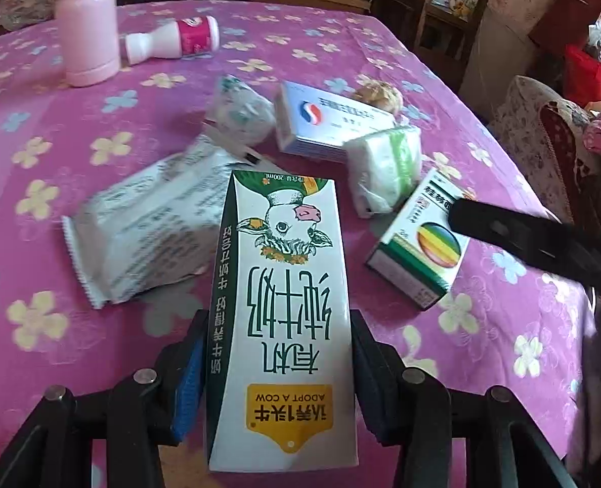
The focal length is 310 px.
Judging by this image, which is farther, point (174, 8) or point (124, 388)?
point (174, 8)

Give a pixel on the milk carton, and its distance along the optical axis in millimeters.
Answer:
[281,320], 100 millimeters

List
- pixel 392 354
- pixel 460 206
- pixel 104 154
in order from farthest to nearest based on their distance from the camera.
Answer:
pixel 104 154, pixel 460 206, pixel 392 354

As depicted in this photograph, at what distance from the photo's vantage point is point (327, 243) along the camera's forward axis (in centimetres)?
12.1

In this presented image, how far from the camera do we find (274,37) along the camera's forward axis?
0.400 meters

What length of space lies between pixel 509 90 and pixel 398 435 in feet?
3.706

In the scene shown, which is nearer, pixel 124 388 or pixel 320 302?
pixel 124 388

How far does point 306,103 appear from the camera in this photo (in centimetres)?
18.3

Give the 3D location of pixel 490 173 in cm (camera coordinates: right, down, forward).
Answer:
(22.2, -8.0, 30.5)

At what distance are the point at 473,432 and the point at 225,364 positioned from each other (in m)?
0.077

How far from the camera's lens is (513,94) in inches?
29.84

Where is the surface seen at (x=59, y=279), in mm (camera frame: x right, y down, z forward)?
(-137, 22, 139)

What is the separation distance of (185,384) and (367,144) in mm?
162

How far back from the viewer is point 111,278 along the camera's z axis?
0.439 ft

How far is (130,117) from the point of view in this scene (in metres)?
0.228

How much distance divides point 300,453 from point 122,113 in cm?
28.6

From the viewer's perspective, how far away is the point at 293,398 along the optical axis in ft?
0.287

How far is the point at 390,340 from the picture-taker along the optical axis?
0.167 meters
